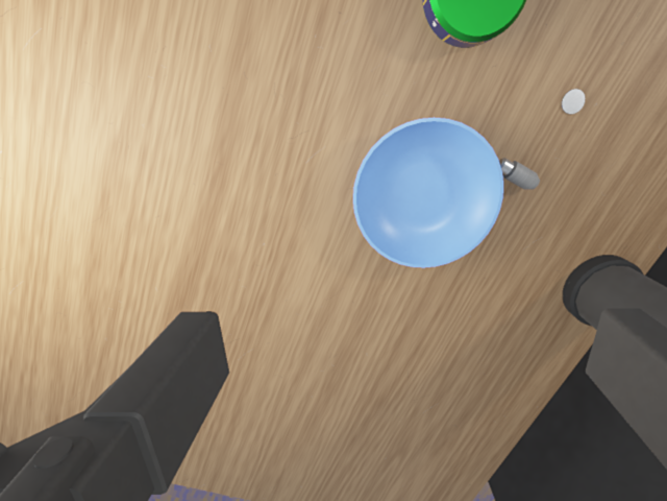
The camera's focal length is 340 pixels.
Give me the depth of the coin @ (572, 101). 32.4 cm
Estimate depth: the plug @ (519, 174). 33.5 cm
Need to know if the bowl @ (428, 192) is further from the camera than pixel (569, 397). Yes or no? no
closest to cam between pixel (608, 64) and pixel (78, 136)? pixel (608, 64)
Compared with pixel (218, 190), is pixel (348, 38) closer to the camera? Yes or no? yes
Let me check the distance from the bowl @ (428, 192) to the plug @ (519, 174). 9.2 cm
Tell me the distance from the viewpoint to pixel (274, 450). 51.6 cm
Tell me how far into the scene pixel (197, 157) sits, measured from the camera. 36.5 cm
